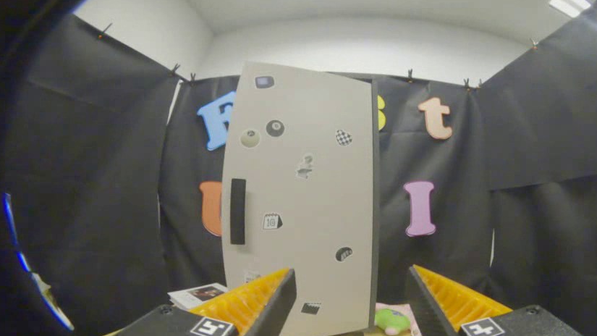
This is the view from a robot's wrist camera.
How much distance separates the camera from the soft toy at (393,321)? (Unit: cm) -> Approximately 60.3 cm.
So how far away from us is pixel (430,251) in this picture? (Unit: cm) -> The depth is 105.4 cm.
What's the depth of pixel (237,64) in this frame? (Unit: cm) -> Looks like 179.3 cm.
Between pixel (391,106) and pixel (510,211), which is nearer the lens? -> Pixel (510,211) is nearer.
i need the depth for pixel (224,328)
(Unit: cm) -> I'd estimate 7.2 cm.
Tell me the distance between the camera and pixel (389,82). (Unit: cm) -> Depth: 127.1 cm.
